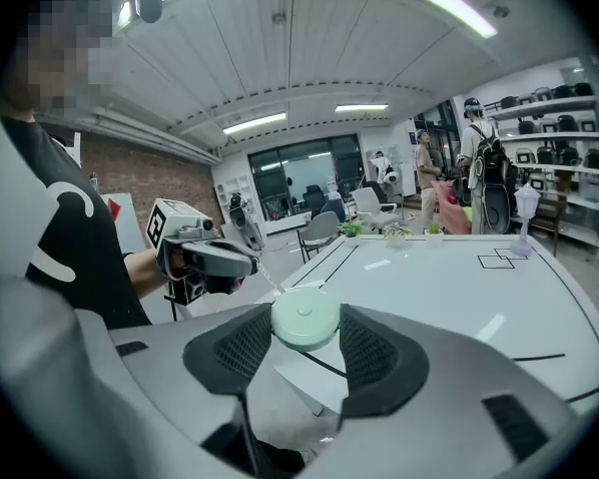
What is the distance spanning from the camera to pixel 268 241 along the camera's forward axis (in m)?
4.213

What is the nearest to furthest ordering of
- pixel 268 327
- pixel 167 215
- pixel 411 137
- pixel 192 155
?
pixel 268 327
pixel 167 215
pixel 192 155
pixel 411 137

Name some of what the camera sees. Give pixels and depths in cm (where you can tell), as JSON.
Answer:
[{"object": "thin white tape", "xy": [269, 281]}, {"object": "round pale green tape measure", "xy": [306, 319], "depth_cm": 10.7}]

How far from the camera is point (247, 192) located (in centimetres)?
404.1

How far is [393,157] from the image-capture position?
12.182 feet

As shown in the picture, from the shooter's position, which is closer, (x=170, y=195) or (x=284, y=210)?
(x=170, y=195)

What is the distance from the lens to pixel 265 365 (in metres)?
0.218

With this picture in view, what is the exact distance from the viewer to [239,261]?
17.7 cm

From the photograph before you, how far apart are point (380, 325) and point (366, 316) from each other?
1.4cm

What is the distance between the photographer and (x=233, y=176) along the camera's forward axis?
397.1cm

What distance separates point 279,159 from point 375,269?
454.3cm

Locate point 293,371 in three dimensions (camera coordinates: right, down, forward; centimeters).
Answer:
(-1.0, 21.1, 20.0)

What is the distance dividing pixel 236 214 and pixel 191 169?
1.603m

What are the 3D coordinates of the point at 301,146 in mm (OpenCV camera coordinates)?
(29, -2772, 4054)

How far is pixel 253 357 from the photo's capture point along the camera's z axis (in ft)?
0.283

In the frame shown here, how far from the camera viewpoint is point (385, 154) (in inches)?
144.76

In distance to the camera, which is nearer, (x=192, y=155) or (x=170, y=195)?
(x=170, y=195)

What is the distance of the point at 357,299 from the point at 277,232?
4.388 metres
